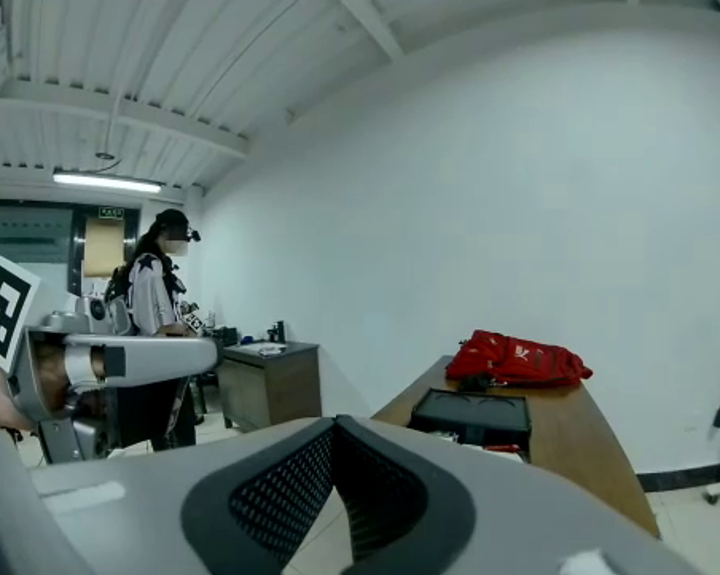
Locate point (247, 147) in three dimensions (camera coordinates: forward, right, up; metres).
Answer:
(2.299, -1.196, 1.561)

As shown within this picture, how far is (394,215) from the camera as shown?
1.39 meters

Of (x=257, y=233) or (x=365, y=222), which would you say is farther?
(x=257, y=233)

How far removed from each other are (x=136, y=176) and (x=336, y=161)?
9.903ft

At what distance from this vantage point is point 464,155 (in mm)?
1156

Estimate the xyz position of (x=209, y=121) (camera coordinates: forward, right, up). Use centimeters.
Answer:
(189.2, -144.7, 168.2)

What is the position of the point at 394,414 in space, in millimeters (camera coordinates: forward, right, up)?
(601, 97, -344)

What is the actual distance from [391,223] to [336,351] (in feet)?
2.98

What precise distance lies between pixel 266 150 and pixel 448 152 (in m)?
1.79

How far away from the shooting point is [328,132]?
1680 millimetres

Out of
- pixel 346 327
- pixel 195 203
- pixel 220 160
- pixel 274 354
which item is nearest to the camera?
pixel 274 354

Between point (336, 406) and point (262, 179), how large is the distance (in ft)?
7.09

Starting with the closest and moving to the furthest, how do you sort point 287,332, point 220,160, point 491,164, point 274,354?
point 491,164 < point 274,354 < point 287,332 < point 220,160

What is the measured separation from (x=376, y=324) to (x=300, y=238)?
0.91 metres

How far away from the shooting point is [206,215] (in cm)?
295.8

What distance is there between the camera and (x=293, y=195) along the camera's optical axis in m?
1.88

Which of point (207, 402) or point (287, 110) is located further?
point (207, 402)

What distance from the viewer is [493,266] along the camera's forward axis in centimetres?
109.0

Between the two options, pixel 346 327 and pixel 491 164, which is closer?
pixel 491 164

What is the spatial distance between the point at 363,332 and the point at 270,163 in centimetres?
181.9

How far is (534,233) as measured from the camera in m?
0.98

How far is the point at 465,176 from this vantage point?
1156 mm

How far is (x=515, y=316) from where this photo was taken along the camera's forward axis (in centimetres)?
102.6
